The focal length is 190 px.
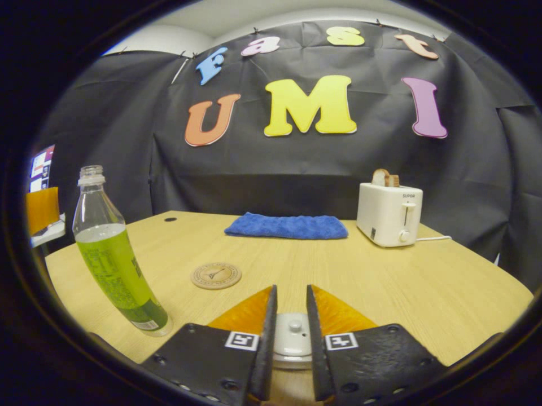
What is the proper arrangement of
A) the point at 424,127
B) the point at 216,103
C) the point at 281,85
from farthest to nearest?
1. the point at 216,103
2. the point at 281,85
3. the point at 424,127

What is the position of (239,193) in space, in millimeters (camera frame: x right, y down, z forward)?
(-129, -43, 727)

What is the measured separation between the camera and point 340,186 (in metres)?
0.591

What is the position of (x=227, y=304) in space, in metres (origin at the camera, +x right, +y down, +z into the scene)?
(-0.062, 0.150, 0.198)

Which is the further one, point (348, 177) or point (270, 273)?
point (348, 177)

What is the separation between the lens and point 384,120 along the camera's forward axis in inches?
19.01

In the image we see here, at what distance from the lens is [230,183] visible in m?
0.733

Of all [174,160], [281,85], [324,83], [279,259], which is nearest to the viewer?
[279,259]

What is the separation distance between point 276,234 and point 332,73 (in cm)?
75.9

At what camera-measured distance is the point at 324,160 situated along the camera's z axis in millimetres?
600

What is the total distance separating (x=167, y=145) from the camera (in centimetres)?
84.4

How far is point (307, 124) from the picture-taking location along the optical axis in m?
0.612

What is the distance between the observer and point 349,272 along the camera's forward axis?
27.4cm

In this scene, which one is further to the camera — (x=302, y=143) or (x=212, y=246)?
(x=302, y=143)

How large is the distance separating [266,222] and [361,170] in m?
0.376

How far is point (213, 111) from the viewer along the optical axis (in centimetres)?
76.2

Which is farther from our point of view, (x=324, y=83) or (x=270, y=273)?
(x=324, y=83)

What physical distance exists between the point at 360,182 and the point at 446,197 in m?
0.365

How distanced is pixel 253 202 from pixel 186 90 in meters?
0.947

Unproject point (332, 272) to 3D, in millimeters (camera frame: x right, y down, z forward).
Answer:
(104, 139, 281)

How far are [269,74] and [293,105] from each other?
0.275 m

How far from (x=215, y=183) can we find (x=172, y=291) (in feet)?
1.978

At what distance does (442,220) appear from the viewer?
443mm
